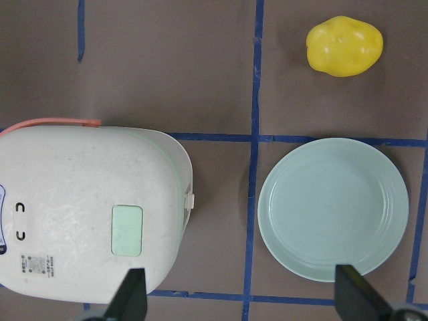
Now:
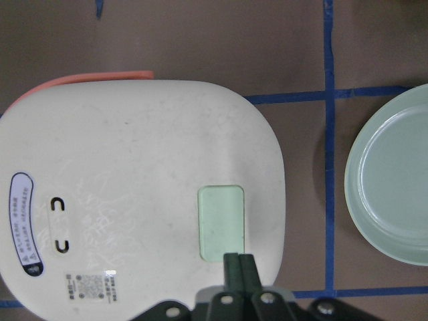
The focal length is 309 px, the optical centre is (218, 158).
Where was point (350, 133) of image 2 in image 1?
[269, 170]
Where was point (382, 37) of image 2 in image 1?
[297, 98]
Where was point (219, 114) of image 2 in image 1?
[130, 159]
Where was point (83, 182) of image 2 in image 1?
[38, 194]
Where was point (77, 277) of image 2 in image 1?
[29, 257]
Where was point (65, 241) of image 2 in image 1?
[23, 232]
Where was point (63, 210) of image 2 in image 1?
[23, 211]
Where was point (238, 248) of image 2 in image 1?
[136, 248]
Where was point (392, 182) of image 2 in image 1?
[298, 211]
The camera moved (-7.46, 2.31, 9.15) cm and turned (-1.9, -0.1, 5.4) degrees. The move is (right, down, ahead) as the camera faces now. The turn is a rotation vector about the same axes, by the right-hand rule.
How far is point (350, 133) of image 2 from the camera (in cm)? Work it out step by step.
Match in image 1: (269, 170)
Lens distortion: small
With the camera's turn undone = (269, 170) rotated by (1.9, 0.1, -5.4) degrees = (270, 155)
Shift in x = 270 - 350 = -80 px
Pixels from centre = 270 - 218 = 52 px
Depth = (focal length · move right - pixels from centre · move ahead) / shift = (309 · (-7.46) - 52 · 9.15) / (-80) = (-2305.14 - 475.8) / (-80) = -2780.94 / (-80) = 34.8 cm
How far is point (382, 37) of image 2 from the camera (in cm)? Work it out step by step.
Match in image 1: (297, 98)
Lens distortion: small
With the camera's turn undone = (297, 98) rotated by (1.9, 0.1, -5.4) degrees = (292, 80)
Shift in x = 292 - 382 = -90 px
Pixels from centre = 292 - 218 = 74 px
Depth = (focal length · move right - pixels from centre · move ahead) / shift = (309 · (-7.46) - 74 · 9.15) / (-90) = (-2305.14 - 677.1) / (-90) = -2982.24 / (-90) = 33.1 cm
